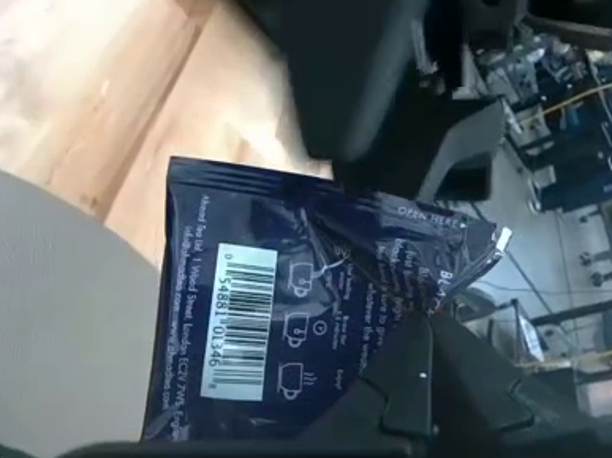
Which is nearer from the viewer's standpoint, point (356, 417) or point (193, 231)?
point (356, 417)

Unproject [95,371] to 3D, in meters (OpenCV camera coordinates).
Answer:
(-0.104, 0.072, 0.271)

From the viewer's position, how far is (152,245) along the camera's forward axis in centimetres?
32.3

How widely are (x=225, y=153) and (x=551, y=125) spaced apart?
14.423 ft

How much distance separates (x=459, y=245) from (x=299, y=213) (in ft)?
0.12

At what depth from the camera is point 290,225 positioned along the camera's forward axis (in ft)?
0.37

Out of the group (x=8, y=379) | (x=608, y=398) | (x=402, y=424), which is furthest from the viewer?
(x=608, y=398)

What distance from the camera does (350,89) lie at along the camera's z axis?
0.308 feet

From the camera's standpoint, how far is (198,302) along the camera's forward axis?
0.356 feet

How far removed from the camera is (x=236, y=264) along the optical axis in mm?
110

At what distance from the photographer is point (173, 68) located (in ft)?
1.26

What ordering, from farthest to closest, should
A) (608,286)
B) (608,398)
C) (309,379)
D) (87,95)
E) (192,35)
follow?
(608,286) → (608,398) → (192,35) → (87,95) → (309,379)

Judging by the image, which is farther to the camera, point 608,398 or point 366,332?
point 608,398

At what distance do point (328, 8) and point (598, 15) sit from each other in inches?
4.01

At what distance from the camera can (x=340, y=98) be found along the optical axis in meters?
0.09

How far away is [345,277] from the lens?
0.362 feet

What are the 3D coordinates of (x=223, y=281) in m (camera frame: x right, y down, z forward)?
(-0.017, 0.011, 0.110)

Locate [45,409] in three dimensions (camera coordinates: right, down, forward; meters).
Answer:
(-0.117, 0.083, 0.248)

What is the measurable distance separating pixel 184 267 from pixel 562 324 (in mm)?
3638

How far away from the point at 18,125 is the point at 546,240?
13.835ft

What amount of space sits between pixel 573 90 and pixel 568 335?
7.019 ft

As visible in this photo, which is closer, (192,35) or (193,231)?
(193,231)

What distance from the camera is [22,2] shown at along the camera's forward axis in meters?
0.31
